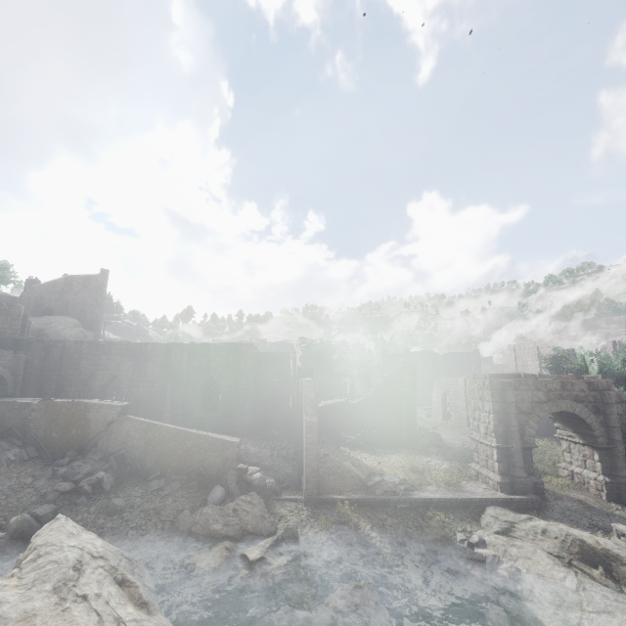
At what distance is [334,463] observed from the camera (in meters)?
18.5

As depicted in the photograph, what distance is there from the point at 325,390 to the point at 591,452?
135ft

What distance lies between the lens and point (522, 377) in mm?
17828

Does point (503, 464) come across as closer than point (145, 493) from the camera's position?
No

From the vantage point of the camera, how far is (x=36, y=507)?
12.6 m

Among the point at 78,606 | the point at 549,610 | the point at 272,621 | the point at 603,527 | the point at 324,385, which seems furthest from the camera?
the point at 324,385

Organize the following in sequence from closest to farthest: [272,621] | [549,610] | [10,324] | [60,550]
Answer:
1. [60,550]
2. [272,621]
3. [549,610]
4. [10,324]

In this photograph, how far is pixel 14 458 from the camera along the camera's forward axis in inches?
578

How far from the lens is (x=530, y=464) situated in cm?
1670

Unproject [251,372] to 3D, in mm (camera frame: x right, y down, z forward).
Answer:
(-5115, 4951, 26188)

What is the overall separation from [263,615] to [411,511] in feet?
27.1

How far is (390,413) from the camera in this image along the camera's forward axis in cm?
2733

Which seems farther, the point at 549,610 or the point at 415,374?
the point at 415,374

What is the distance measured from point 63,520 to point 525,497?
750 inches

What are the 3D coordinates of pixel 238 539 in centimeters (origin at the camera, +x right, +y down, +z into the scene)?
(-288, 871, 1204)

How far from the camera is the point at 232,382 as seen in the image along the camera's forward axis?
26.1 m

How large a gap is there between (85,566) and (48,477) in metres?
8.83

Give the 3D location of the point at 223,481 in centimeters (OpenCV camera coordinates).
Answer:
(-437, 823, 1527)

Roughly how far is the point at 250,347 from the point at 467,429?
26558 mm

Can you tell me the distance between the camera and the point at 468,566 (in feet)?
38.0

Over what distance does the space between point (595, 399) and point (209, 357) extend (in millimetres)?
25971

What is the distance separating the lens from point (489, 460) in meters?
17.4

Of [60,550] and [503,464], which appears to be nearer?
[60,550]
